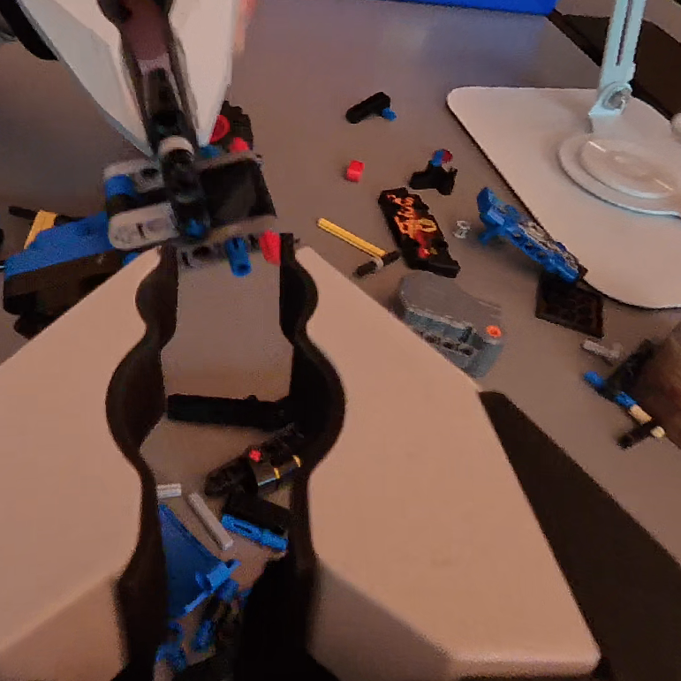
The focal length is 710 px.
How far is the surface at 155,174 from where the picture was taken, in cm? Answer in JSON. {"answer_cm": 16.3}
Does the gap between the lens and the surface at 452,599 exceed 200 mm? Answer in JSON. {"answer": false}
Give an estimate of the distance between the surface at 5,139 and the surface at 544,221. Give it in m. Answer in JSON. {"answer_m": 0.309}
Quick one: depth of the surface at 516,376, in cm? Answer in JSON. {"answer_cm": 34.0}
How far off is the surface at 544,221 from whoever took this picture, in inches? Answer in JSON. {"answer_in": 16.9}
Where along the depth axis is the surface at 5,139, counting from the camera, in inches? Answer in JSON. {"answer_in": 14.5}
